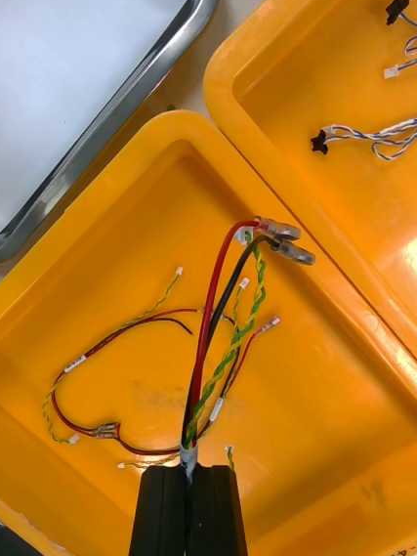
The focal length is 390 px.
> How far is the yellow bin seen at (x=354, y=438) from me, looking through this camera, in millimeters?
331
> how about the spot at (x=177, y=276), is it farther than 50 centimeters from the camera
no
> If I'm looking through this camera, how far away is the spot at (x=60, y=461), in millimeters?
336
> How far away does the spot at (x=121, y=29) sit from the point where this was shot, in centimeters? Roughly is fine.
25
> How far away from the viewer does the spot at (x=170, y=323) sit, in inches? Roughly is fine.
12
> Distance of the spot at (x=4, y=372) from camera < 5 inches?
no
